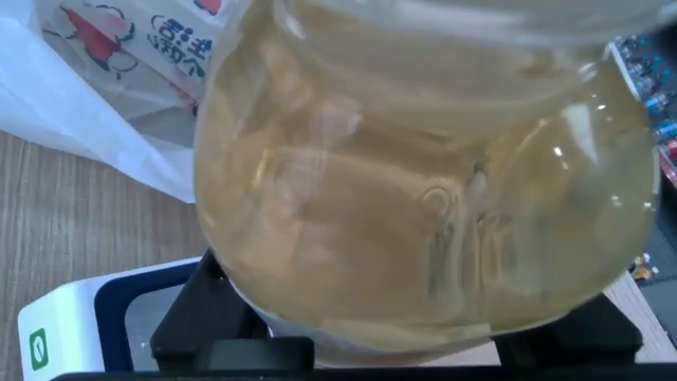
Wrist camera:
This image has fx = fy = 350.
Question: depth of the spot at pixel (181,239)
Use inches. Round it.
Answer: 11 in

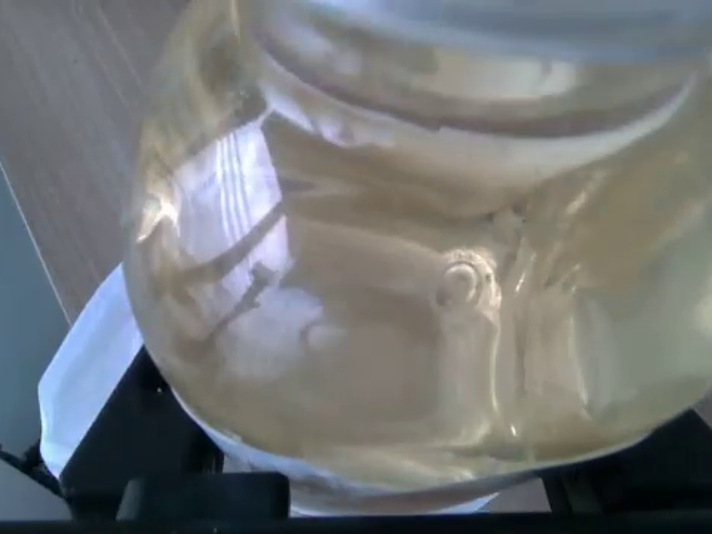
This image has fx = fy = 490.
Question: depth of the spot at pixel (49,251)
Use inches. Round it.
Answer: 13 in

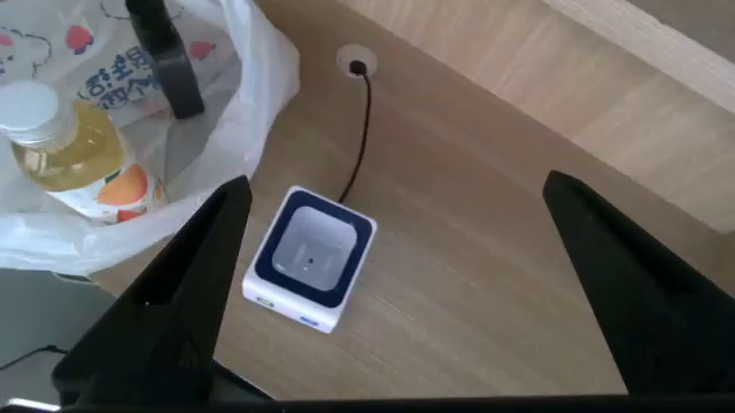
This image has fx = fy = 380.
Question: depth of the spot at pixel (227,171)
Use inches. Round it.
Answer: 15 in

